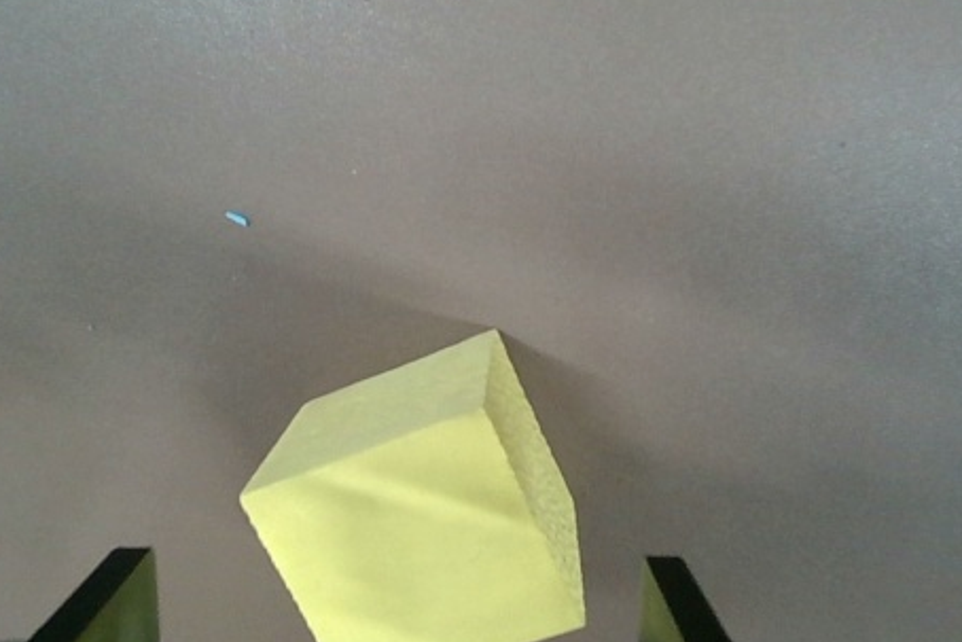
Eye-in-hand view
Teleop check: in the wrist view, should I jog up or down to line up with the yellow block at (410, 505), and how far in inches?

up: 0.4

How far should the end effector advance along its axis to be level with the yellow block at (410, 505) in inches?

1.0

